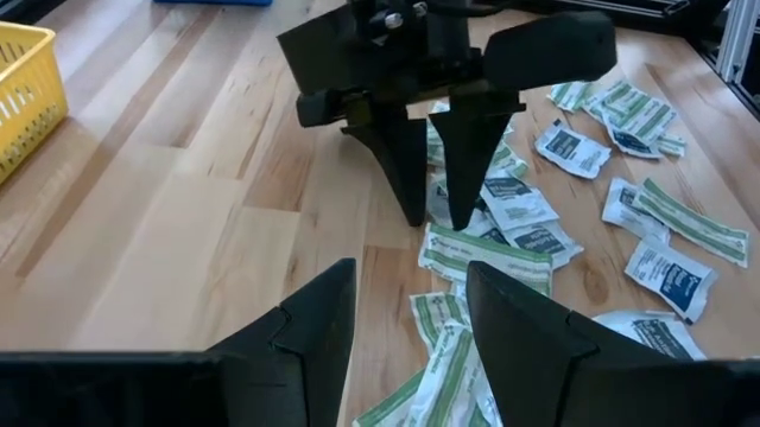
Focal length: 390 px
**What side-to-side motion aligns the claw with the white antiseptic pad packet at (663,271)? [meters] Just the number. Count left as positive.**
-0.182

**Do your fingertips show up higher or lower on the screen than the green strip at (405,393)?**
higher

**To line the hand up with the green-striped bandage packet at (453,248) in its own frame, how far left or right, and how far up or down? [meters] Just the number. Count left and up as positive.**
[-0.035, -0.049]

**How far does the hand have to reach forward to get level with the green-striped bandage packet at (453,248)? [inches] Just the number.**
5.1

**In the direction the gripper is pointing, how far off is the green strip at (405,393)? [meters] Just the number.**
0.054

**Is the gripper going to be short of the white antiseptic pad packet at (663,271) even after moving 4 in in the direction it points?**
yes

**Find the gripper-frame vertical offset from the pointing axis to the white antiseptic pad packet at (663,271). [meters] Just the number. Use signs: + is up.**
-0.069

